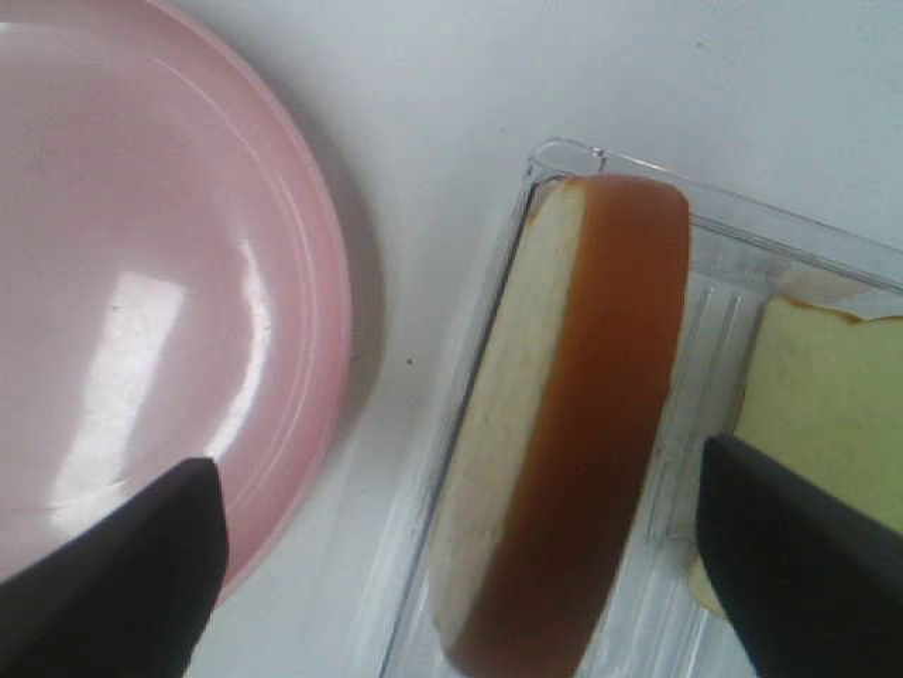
the round pink plate seen at x=177, y=307 left/right of gripper: Left
distance camera to the round pink plate seen at x=177, y=307: 216 millimeters
